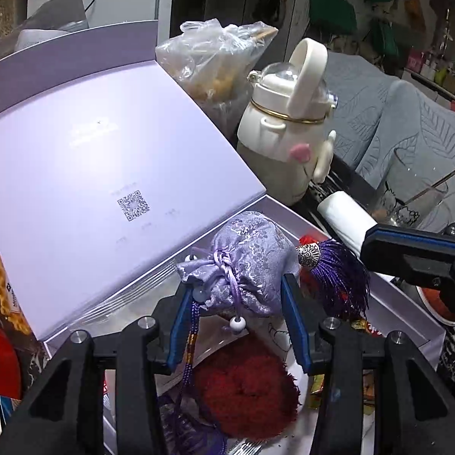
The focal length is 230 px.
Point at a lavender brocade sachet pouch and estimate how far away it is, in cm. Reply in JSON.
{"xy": [251, 264], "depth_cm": 10.5}
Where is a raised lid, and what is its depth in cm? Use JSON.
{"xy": [93, 173], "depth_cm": 15.2}
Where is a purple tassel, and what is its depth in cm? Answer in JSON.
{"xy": [341, 283], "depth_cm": 13.8}
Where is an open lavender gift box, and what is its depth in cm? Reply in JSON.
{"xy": [425, 322], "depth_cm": 13.9}
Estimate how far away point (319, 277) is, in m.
0.140
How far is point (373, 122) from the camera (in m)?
0.532
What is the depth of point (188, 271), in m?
0.104
